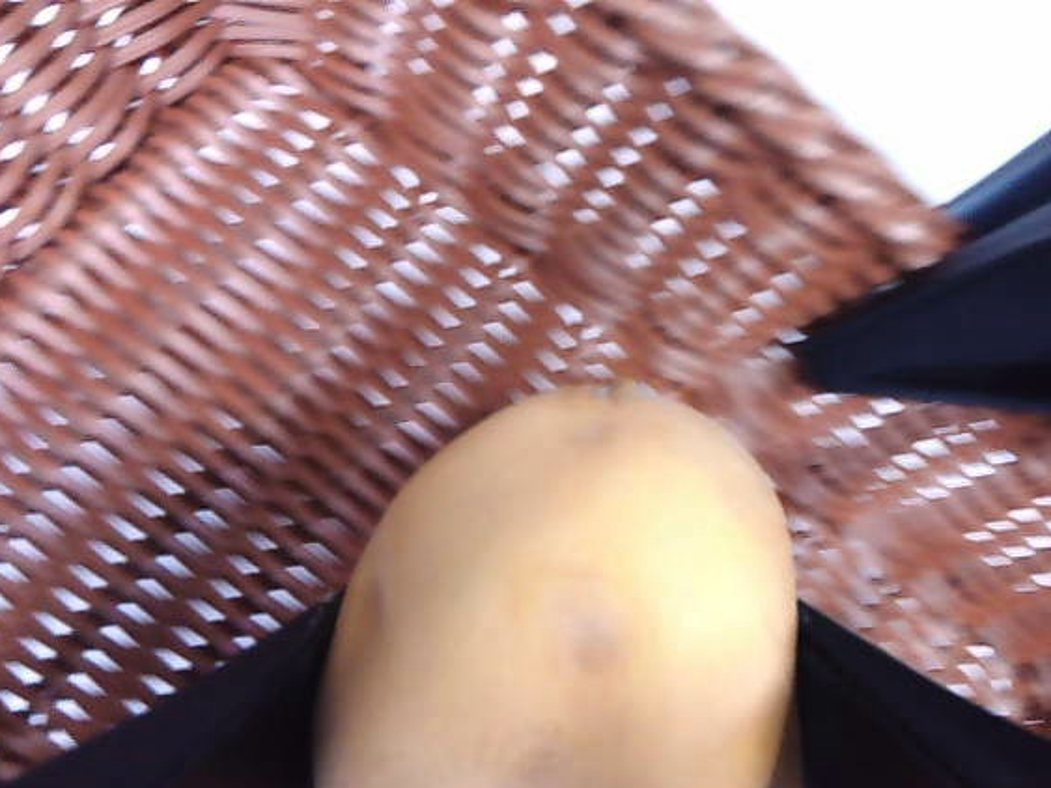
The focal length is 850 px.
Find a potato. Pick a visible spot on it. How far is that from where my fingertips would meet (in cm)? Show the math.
Where the fingertips would meet: at (556, 620), depth ≈ 13.3 cm
Potato: at (557, 682), depth ≈ 9.2 cm
Ahead = object depth - fingertip depth = 9.2 - 13.3 = -4.1 cm
Right of the fingertips ≈ 0.0 cm
Down from the fingertips ≈ -0.2 cm
Straight-line distance = √(ahead² + right² + down²) = √((-4.1)² + 0.0² + (-0.2)²) = 4.1 cm
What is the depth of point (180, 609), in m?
0.17
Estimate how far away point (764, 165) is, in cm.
16.2
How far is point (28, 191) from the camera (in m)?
0.17
